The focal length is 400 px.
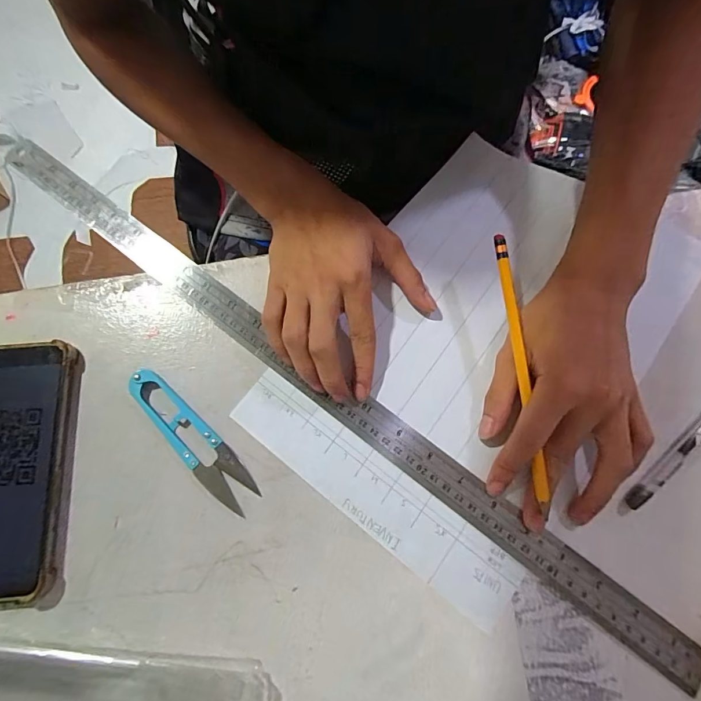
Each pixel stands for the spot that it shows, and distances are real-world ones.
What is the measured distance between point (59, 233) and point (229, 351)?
1.386 m

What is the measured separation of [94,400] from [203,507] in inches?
4.37

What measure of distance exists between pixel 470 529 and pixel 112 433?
0.832 feet

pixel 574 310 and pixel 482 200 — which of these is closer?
pixel 574 310

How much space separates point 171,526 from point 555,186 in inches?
15.53

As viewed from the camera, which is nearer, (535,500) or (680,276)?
(535,500)

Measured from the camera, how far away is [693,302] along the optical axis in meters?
0.323

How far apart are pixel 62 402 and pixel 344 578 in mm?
226

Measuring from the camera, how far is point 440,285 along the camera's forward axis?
0.314 metres

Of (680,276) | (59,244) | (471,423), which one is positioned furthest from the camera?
(59,244)

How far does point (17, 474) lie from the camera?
25.0 centimetres

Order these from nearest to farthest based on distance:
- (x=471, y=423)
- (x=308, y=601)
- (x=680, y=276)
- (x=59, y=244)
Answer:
1. (x=308, y=601)
2. (x=471, y=423)
3. (x=680, y=276)
4. (x=59, y=244)

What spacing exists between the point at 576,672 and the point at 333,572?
0.157 m

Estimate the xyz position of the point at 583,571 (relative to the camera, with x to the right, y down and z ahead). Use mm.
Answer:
(146, 139, 274)

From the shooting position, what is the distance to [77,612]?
9.65 inches

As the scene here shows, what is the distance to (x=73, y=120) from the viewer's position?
133.0 cm

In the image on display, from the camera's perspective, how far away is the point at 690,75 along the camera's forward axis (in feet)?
0.870

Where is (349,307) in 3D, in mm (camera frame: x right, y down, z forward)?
(-2, -30, 275)

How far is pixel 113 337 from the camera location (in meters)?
0.286

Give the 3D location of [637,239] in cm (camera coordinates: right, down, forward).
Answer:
(18.9, -7.5, 28.0)

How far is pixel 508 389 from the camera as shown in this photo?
0.925ft

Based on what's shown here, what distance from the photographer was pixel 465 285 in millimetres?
316

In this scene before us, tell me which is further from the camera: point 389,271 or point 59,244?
point 59,244
